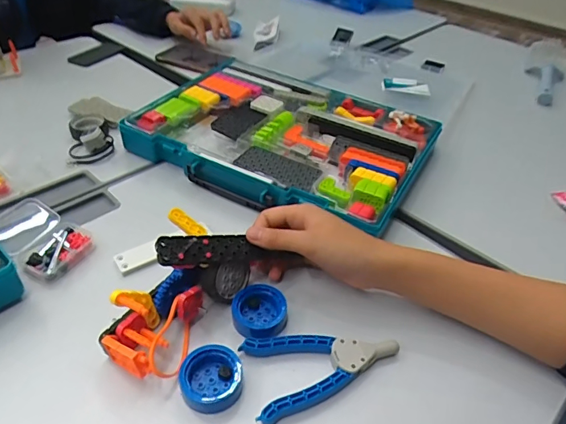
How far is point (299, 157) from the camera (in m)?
0.58
